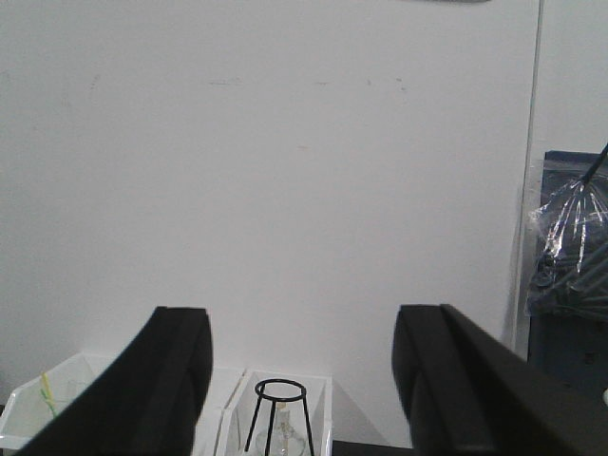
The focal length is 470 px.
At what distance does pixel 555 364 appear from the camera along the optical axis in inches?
31.51

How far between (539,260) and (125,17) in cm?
83.2

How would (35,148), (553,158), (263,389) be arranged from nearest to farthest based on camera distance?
1. (263,389)
2. (553,158)
3. (35,148)

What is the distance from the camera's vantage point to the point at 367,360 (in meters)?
0.850

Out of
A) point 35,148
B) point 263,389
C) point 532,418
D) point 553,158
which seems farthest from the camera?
point 35,148

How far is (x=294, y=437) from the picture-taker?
0.741m

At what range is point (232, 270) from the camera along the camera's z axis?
2.831 ft

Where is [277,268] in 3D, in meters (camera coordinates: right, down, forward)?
(-0.047, 0.102, 0.858)

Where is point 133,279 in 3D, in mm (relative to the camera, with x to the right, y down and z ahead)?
(-315, 125, 874)

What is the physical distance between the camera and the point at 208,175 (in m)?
0.862

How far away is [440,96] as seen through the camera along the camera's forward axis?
83.5 centimetres

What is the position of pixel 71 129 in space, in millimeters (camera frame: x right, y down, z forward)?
(-429, -153, 877)

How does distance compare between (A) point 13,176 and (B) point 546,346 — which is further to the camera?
(A) point 13,176

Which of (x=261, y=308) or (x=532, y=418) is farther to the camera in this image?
(x=261, y=308)

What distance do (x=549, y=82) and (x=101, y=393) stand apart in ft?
2.978

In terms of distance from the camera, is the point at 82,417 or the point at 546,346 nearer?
the point at 82,417

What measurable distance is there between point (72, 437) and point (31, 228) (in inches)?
37.11

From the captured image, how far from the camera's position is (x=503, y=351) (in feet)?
0.302

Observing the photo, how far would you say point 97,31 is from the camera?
0.869 metres

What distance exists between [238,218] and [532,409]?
804 mm

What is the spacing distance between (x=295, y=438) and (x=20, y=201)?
65.3cm

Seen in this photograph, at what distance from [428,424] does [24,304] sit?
98.1 cm

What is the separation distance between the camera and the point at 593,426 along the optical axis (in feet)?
0.222
